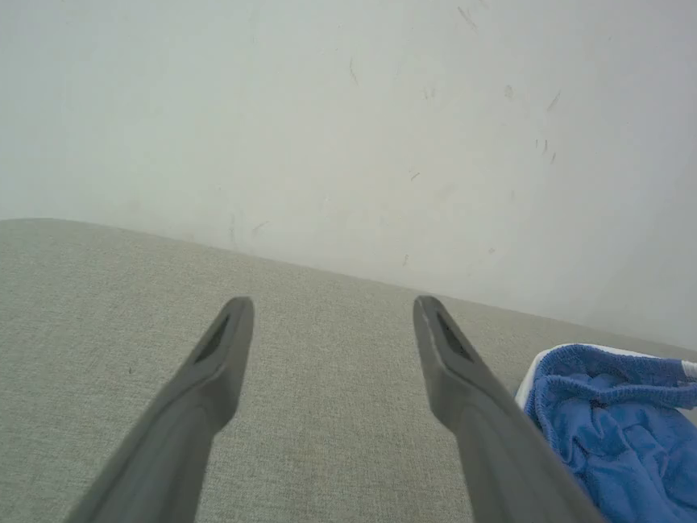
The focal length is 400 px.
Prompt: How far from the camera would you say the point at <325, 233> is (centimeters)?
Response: I'd say 60.7 cm.

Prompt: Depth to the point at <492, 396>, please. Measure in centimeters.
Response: The depth is 7.4 cm.

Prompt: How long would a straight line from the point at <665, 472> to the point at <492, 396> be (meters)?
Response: 0.242 m

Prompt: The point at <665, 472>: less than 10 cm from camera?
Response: no

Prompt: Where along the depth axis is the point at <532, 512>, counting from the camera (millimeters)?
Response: I'd estimate 54 mm.

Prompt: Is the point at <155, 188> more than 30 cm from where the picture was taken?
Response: yes

